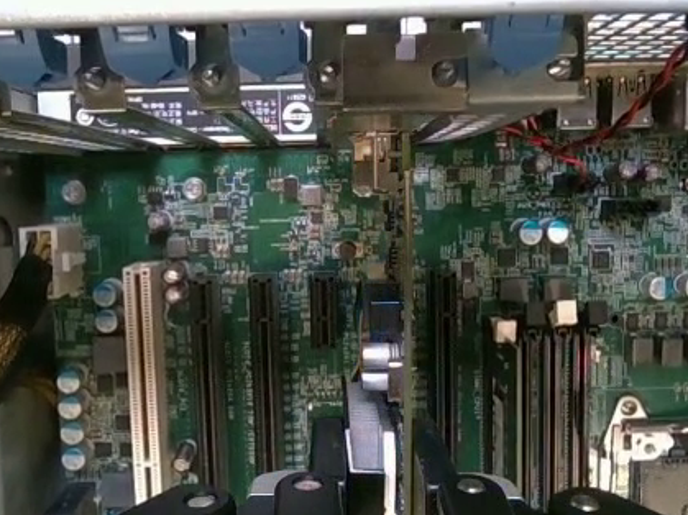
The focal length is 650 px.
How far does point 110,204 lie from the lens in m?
0.221

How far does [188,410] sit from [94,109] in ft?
0.465

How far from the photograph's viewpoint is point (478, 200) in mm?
226

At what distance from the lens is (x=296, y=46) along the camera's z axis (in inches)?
3.94

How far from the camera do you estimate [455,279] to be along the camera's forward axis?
22.1 centimetres

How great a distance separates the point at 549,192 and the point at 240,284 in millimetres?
112

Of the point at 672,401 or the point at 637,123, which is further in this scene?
the point at 672,401

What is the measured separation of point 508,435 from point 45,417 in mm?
164

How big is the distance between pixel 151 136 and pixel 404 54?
91 millimetres

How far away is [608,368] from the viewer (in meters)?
0.234

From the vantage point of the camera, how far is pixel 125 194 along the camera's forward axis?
22.1cm

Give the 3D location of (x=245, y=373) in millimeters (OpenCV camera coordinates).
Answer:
(-35, 41, 228)

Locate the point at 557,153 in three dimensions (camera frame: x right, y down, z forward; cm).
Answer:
(7.0, -3.4, 21.3)

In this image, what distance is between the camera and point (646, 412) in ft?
0.773

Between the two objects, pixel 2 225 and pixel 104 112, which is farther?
pixel 2 225

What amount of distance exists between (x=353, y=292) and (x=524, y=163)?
0.074 meters

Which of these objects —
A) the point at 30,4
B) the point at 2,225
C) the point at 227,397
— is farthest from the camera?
the point at 227,397

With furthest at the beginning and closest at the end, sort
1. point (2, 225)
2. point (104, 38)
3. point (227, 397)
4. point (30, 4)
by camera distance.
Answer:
point (227, 397) > point (2, 225) > point (104, 38) > point (30, 4)

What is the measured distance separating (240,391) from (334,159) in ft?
0.287

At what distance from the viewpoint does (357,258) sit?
8.90 inches

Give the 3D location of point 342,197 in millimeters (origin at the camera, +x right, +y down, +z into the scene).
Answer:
(-1, -21, 224)

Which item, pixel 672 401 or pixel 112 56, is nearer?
pixel 112 56

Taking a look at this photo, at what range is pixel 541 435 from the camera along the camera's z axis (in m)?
0.232
